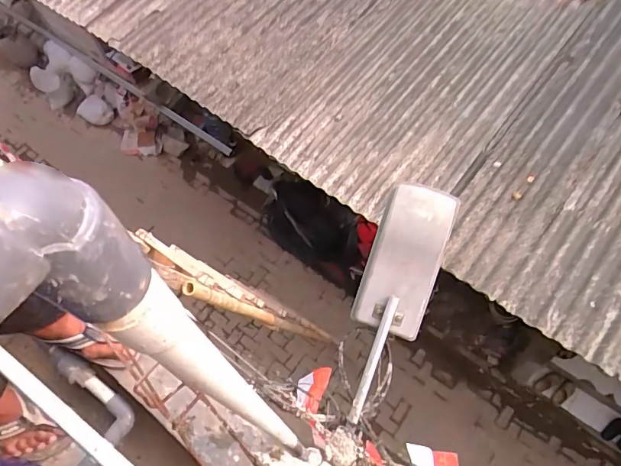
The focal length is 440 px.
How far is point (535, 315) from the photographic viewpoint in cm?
163.5

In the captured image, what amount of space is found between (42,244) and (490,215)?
186.4 centimetres

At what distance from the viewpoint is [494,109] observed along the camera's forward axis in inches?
78.32

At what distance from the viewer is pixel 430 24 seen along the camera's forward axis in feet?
7.102

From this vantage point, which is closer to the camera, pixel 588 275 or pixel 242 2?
pixel 588 275

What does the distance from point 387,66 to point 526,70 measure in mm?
634

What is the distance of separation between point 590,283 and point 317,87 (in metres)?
1.492

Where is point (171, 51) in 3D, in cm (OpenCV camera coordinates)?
(-76.1, -99.3, 241.4)

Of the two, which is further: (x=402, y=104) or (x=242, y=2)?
(x=242, y=2)

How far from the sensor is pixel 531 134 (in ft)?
6.224

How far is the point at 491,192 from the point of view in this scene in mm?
1824

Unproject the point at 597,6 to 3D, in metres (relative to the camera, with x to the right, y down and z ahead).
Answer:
(1.343, -1.059, 2.060)

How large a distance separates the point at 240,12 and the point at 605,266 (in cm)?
225.6

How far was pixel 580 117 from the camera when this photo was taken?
6.176 feet

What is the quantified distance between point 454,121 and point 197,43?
1.420 meters

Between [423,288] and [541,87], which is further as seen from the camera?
[541,87]

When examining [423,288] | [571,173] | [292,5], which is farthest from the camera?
[292,5]

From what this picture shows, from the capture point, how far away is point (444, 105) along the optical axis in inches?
80.36

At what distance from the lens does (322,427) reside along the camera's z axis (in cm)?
88.4

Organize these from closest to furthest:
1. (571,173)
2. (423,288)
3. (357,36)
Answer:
1. (423,288)
2. (571,173)
3. (357,36)

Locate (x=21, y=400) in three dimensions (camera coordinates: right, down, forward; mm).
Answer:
(-579, 337, 885)

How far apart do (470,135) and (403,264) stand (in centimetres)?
130.8

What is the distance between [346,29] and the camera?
225.3 cm
